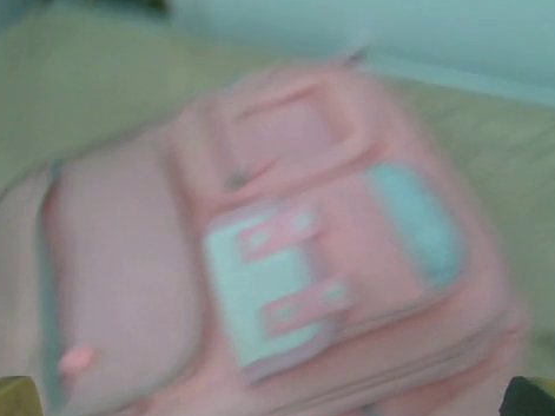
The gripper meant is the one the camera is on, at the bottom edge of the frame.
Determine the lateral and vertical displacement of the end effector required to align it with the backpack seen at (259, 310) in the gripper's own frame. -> Left: 1.0 cm / down: 9.2 cm
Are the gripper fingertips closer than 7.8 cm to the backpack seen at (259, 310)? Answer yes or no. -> No
